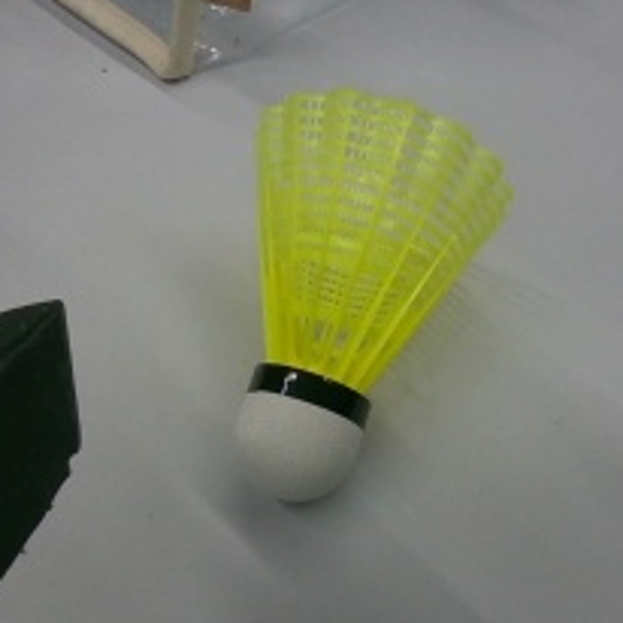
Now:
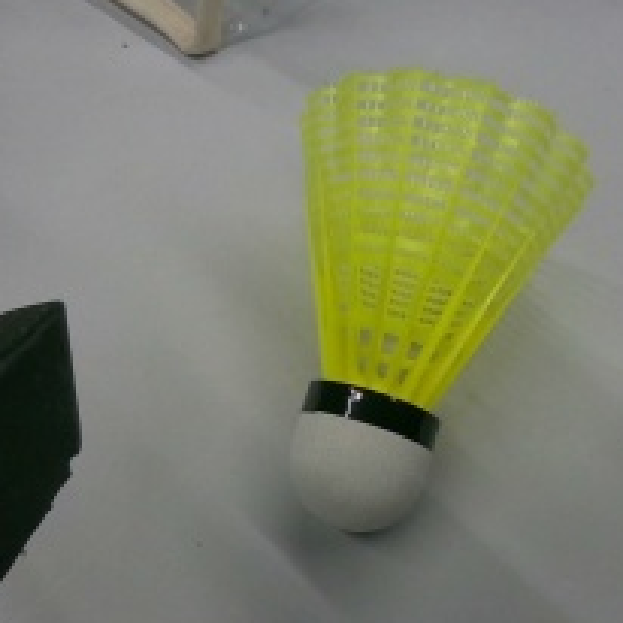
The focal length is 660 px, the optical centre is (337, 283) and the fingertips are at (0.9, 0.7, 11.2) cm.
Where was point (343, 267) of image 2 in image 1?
[285, 263]
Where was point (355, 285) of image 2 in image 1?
[295, 278]
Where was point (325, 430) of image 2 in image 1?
[264, 406]
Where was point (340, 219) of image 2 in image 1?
[283, 220]
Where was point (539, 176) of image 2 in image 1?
[459, 185]
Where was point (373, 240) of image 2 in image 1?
[311, 239]
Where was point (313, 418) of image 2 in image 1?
[255, 396]
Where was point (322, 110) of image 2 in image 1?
[270, 125]
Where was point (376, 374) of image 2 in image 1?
[312, 357]
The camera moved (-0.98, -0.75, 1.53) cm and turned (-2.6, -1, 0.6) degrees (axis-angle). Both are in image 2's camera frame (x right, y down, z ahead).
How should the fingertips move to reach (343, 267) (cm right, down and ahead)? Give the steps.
Match in image 1: (285, 263)
Lens distortion: small
Without the rotation = (285, 263) rotated by (2.6, 1, -0.6) degrees = (296, 233)
Disparity in x = 296 − 343 = -47 px
Pixels from centre = 296 − 337 = -41 px
Depth = (focal length × move right − pixels from centre × move ahead) / disparity = (660 × (-0.98) − (-41) × 1.53) / (-47) = (-646.8 − (-62.73)) / (-47) = -584.07 / (-47) = 12.4 cm
Right of the camera = (x − centre x) × depth / focal length = (343 − 337) × 12.4 / 660 = 0.1 cm
Down from the camera = (y − centre y) × depth / focal length = (267 − 283) × 12.4 / 660 = -0.3 cm
Offset = (right, down, depth) − fingertips = (0.1, -0.3, 12.4) − (0.9, 0.7, 11.2) = (-0.8, -1.0, 1.2) cm
Between the fingers? maybe
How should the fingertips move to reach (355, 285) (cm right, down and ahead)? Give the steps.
Match in image 1: (295, 278)
Lens distortion: small
Without the rotation = (295, 278) rotated by (2.6, 1, -0.6) degrees = (306, 248)
Disparity in x = 306 − 355 = -49 px
Pixels from centre = 306 − 337 = -31 px
Depth = (focal length × move right − pixels from centre × move ahead) / disparity = (660 × (-0.98) − (-31) × 1.53) / (-49) = (-646.8 − (-47.43)) / (-49) = -599.37 / (-49) = 12.2 cm
Right of the camera = (x − centre x) × depth / focal length = (355 − 337) × 12.2 / 660 = 0.3 cm
Down from the camera = (y − centre y) × depth / focal length = (285 − 283) × 12.2 / 660 = 0.0 cm
Offset = (right, down, depth) − fingertips = (0.3, 0.0, 12.2) − (0.9, 0.7, 11.2) = (-0.6, -0.7, 1.0) cm
Between the fingers? maybe
